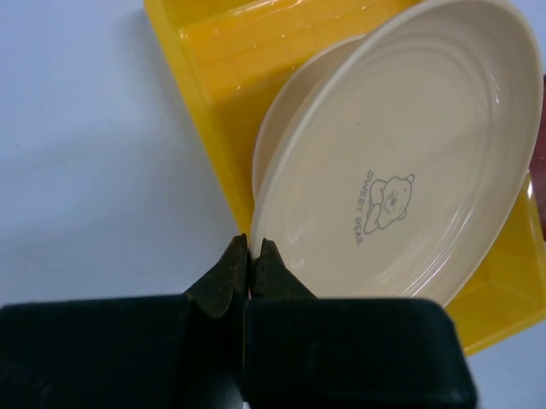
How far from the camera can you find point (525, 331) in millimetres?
384

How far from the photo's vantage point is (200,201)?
0.983 ft

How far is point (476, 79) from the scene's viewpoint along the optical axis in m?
0.172

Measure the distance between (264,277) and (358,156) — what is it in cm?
9.1

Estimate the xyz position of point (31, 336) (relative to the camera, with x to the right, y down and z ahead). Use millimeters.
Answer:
(-24, 13, 32)

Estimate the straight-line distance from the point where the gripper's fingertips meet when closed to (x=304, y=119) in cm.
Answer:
6.3

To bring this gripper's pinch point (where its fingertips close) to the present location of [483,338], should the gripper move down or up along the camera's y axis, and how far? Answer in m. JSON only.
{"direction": "down", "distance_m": 0.106}

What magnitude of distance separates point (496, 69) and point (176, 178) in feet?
0.788

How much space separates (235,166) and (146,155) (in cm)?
7.7

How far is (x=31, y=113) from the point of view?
26.6 cm

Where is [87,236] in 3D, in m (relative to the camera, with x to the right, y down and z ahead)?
(-0.164, 0.027, 0.288)

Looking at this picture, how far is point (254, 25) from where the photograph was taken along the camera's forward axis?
281 millimetres

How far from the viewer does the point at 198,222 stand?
30.2 cm

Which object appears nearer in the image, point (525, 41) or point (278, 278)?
point (278, 278)

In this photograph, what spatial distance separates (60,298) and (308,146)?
0.905 feet

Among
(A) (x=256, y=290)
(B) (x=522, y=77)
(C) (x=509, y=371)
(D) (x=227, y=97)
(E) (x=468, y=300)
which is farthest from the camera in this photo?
(C) (x=509, y=371)

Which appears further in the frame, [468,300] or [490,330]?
[468,300]

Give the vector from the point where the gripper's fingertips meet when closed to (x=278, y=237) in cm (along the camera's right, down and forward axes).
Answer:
(0.8, -0.4, 0.2)

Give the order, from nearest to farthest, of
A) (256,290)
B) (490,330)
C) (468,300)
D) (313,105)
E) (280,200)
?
(256,290)
(313,105)
(280,200)
(490,330)
(468,300)

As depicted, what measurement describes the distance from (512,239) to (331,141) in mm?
267

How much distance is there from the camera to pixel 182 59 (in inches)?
8.87

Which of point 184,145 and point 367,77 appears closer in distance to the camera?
point 367,77

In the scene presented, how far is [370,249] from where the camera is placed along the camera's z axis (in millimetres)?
194

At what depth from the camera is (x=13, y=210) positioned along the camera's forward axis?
275mm

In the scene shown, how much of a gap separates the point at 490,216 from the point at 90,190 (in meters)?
0.305

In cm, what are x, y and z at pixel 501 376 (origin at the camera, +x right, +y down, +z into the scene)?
(26.4, 20.2, 38.9)

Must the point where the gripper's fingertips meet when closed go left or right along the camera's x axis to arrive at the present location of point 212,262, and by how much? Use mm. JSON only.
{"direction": "left", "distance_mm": 53}
